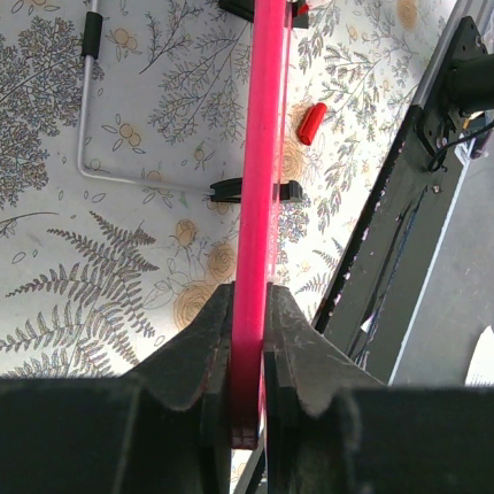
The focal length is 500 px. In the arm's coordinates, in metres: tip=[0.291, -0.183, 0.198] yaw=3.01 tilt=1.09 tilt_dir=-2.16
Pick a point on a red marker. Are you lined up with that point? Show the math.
Red marker: at (315, 114)
Going straight down, the gripper lands at: (52, 276)
Gap right in the image: about 0.218 m
Gap up in the image: about 0.136 m
Image right, in the arm's axes = (cos(yaw), sin(yaw)) = (cos(3.01), sin(3.01)) = (-0.991, 0.131)
Image up, in the arm's axes = (-sin(yaw), cos(yaw)) = (-0.131, -0.991)
Move = gap right * image right + gap up * image up = 0.218 * (-0.991, 0.131) + 0.136 * (-0.131, -0.991) = (-0.234, -0.106) m
Target = tip + move = (0.291, -0.183) + (-0.234, -0.106) = (0.057, -0.289) m
Length of the move = sqrt((-0.234)^2 + (-0.106)^2) = 0.257 m
Lined up (within 0.02 m)? 0.257 >= 0.02, so no
